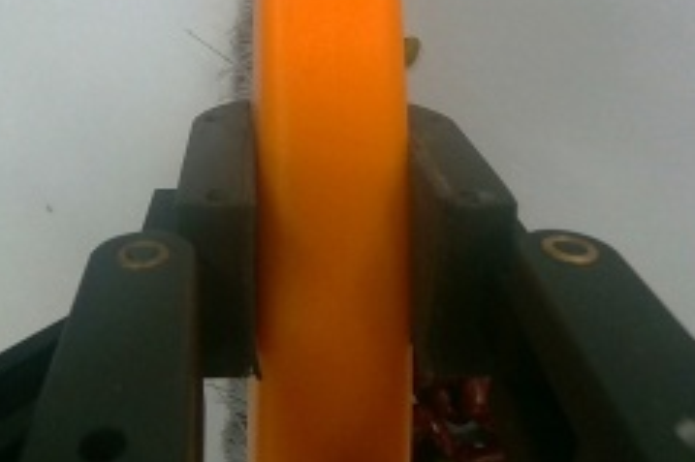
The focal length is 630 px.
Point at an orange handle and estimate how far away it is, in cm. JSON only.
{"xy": [330, 390], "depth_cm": 8.3}
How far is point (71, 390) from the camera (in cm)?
5.3
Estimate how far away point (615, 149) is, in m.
0.14
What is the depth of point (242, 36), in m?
0.16
